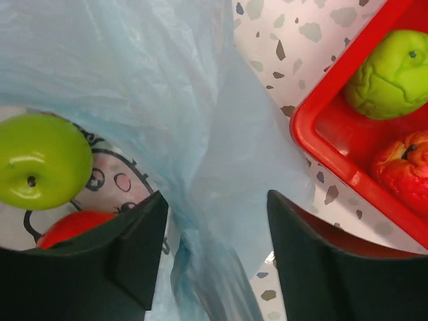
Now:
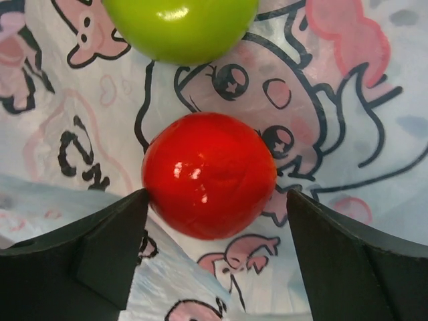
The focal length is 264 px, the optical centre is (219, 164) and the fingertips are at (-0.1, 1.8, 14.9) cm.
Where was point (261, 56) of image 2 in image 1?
[109, 160]
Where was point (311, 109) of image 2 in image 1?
[145, 189]
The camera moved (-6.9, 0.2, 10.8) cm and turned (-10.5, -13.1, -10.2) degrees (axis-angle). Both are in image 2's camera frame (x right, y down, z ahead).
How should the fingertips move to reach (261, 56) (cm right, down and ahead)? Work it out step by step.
Same point in image 1: (109, 160)
Lens distortion: small
Without the rotation = (109, 160) rotated by (10.5, 13.1, 10.2) degrees = (179, 99)
Shift in x = 179 − 261 = -82 px
Pixels from centre = 179 − 219 = -40 px
Depth = (focal length × move right − pixels from centre × move ahead) ÷ shift = (264 × (-6.9) − (-40) × 10.8) ÷ (-82) = (-1821.6 − (-432)) ÷ (-82) = -1389.6 ÷ (-82) = 16.9 cm
Right of the camera = (x − centre x) × depth ÷ focal length = (261 − 219) × 16.9 ÷ 264 = 2.7 cm
Down from the camera = (y − centre y) × depth ÷ focal length = (56 − 164) × 16.9 ÷ 264 = -6.9 cm
Offset = (right, down, depth) − fingertips = (2.7, -6.9, 16.9) − (-0.1, 1.8, 14.9) = (2.8, -8.7, 2.0) cm
Would closing now pinch that exact spot? no
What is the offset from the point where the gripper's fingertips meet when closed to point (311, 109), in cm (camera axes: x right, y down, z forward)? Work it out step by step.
Same point in image 1: (145, 189)
Lens distortion: small
Without the rotation = (145, 189) rotated by (10.5, 13.1, 10.2) degrees = (208, 133)
Shift in x = 208 − 311 = -103 px
Pixels from centre = 208 − 219 = -11 px
Depth = (focal length × move right − pixels from centre × move ahead) ÷ shift = (264 × (-6.9) − (-11) × 10.8) ÷ (-103) = (-1821.6 − (-118.8)) ÷ (-103) = -1702.8 ÷ (-103) = 16.5 cm
Right of the camera = (x − centre x) × depth ÷ focal length = (311 − 219) × 16.5 ÷ 264 = 5.8 cm
Down from the camera = (y − centre y) × depth ÷ focal length = (109 − 164) × 16.5 ÷ 264 = -3.4 cm
Offset = (right, down, depth) − fingertips = (5.8, -3.4, 16.5) − (-0.1, 1.8, 14.9) = (5.9, -5.2, 1.6) cm
Would closing now pinch that exact spot? no
